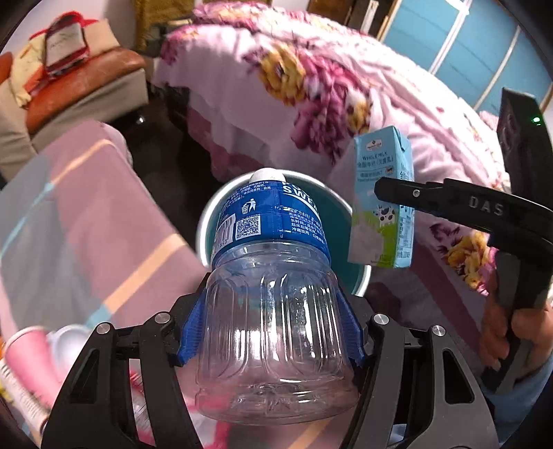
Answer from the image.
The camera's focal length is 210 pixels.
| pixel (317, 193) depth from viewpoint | 0.333 m |
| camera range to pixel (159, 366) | 0.049 m |
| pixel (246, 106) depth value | 0.380 m |
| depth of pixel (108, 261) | 0.155 m |
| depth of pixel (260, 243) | 0.088 m |
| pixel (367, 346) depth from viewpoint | 0.063 m |
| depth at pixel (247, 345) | 0.072 m |
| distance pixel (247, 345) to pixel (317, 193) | 0.290 m |
